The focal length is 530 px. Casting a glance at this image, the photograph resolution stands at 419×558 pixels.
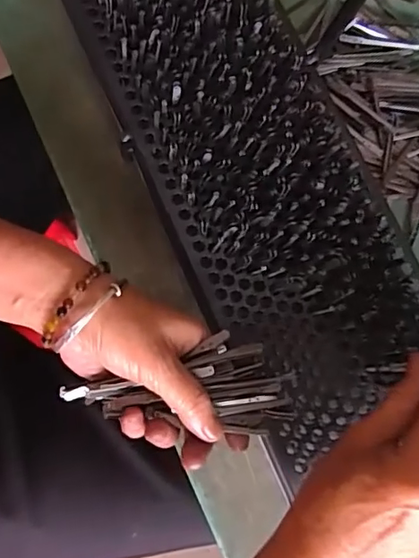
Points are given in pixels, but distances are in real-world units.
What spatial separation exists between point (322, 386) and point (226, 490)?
0.378 feet

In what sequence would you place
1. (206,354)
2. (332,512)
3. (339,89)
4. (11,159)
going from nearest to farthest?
(332,512)
(206,354)
(339,89)
(11,159)

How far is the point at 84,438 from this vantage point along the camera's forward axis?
46.0 cm

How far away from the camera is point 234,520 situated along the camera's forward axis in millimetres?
414

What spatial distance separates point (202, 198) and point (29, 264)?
5.06 inches

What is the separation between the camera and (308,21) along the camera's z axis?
455 millimetres

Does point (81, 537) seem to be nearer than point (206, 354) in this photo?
No

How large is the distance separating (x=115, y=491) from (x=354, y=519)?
0.779 feet

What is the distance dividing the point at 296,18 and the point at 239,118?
17.1cm

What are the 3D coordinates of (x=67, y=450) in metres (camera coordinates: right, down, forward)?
(-0.121, 0.142, 0.454)

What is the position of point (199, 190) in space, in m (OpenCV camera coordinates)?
(-0.008, -0.061, 0.362)

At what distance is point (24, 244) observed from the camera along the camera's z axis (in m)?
0.301

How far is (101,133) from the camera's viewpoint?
41.5cm

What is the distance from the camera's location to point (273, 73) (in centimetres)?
35.8

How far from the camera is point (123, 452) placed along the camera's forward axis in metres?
0.465

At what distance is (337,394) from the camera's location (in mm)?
369

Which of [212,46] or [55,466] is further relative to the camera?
[55,466]

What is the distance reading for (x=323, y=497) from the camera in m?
0.292

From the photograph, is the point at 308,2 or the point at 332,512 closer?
the point at 332,512

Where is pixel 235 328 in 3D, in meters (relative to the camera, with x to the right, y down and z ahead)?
(0.015, 0.032, 0.367)

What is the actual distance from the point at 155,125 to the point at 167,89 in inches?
1.02

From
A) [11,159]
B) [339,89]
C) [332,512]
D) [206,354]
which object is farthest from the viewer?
[11,159]

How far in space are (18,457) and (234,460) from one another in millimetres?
176
